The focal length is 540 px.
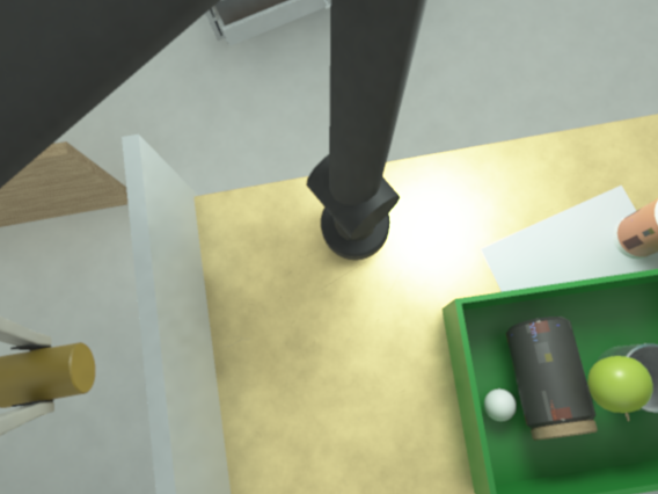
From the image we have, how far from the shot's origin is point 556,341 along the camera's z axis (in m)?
0.682

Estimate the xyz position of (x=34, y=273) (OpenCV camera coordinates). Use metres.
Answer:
(-0.945, 0.084, 1.807)

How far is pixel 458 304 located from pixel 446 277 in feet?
0.435

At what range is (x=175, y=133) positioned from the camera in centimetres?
188.3

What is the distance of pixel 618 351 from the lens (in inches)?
28.17

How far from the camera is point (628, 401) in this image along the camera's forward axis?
610 mm

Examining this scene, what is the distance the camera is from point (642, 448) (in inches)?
28.74

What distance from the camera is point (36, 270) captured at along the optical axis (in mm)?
1808

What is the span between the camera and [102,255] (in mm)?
1805

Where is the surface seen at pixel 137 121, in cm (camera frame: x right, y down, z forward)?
(-65.5, -43.3, 190.3)

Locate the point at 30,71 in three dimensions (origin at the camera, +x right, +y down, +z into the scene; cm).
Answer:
(-10.0, -5.9, 18.9)

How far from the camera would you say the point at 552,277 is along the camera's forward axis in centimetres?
79.4

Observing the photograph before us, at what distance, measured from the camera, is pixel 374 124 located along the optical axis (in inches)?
17.36
